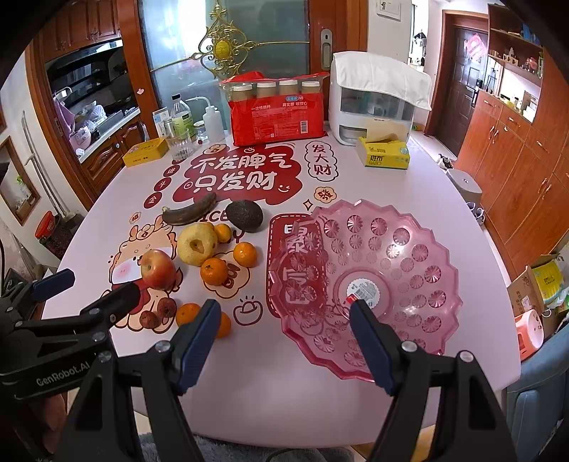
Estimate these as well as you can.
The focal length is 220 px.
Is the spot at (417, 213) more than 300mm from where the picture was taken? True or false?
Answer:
true
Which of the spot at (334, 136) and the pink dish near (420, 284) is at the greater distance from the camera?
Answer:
the spot at (334, 136)
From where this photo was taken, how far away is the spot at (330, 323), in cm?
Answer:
28.1cm
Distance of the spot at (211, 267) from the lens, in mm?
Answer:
316mm
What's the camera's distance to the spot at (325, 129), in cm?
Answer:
67.0cm
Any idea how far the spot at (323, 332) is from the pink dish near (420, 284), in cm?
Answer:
17.2cm
